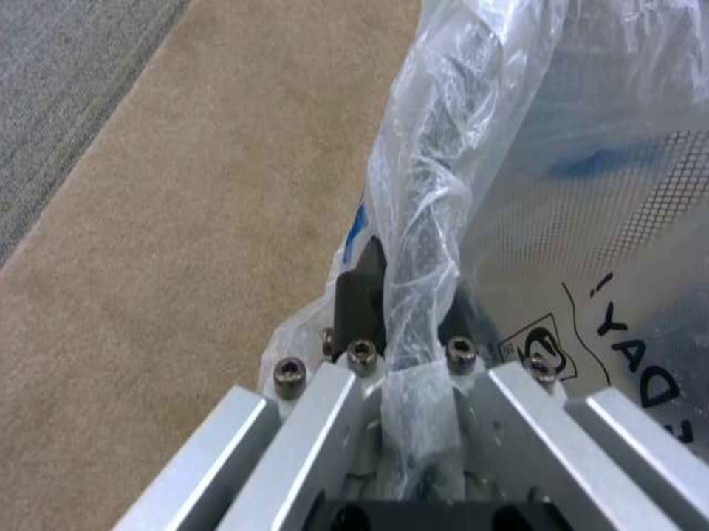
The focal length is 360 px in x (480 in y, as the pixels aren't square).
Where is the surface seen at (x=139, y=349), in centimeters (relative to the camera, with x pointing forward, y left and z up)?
(38.8, 23.7, -6.6)

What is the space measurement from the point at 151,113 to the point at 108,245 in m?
0.16

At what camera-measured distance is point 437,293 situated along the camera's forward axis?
0.10 metres

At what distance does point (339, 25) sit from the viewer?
0.61 m

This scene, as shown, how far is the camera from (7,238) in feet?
1.34

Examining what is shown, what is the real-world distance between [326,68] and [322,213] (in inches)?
8.09

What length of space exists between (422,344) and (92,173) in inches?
20.11

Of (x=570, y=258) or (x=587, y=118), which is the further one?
(x=570, y=258)

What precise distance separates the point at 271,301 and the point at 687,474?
1.314ft

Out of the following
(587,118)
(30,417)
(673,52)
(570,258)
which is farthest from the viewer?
(30,417)

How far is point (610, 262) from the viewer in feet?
0.67

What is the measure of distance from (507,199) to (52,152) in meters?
0.54

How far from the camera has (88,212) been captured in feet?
1.42

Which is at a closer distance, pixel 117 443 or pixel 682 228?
pixel 682 228

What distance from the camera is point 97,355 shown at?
0.38 metres

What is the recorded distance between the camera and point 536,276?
0.739ft

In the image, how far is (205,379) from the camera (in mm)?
389

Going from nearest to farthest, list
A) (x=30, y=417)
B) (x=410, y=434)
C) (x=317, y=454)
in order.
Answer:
1. (x=317, y=454)
2. (x=410, y=434)
3. (x=30, y=417)

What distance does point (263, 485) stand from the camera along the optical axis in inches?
2.48

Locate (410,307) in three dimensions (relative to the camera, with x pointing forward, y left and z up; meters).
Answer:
(0.097, -0.014, -0.008)

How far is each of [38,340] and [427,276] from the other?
45.4 centimetres

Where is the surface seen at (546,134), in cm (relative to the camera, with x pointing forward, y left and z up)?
(18.2, -9.6, 5.1)

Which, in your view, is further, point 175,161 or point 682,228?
point 175,161
